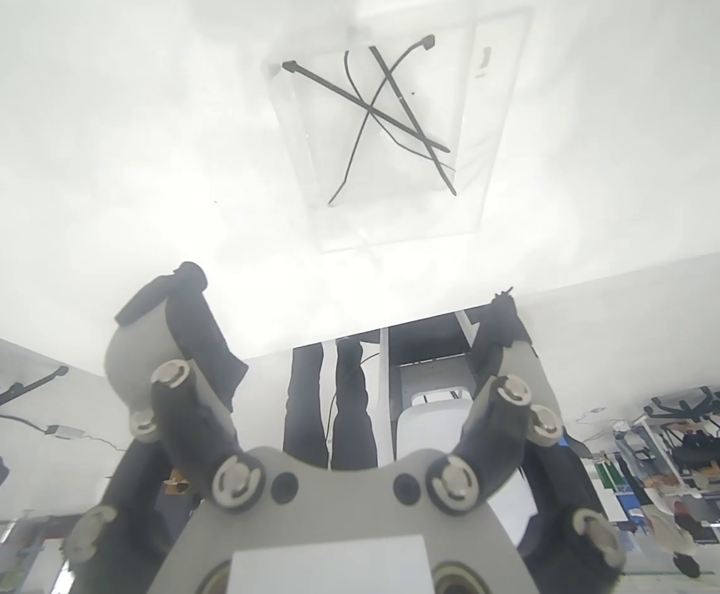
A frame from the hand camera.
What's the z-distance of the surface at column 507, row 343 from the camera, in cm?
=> The camera is 10.0 cm from the surface at column 507, row 343.
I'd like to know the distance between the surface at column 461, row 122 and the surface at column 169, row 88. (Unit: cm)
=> Best guess: 15.1 cm.
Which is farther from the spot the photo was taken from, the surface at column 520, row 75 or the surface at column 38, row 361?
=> the surface at column 38, row 361
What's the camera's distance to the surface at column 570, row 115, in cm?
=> 15.8 cm.
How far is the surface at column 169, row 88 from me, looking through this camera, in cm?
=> The depth is 13.2 cm.
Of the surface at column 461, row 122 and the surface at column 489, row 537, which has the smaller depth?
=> That would be the surface at column 489, row 537.
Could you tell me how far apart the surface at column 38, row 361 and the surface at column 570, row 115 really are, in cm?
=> roughly 261.6 cm
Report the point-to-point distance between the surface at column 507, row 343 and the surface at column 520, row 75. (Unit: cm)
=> Somewhere around 13.6 cm.
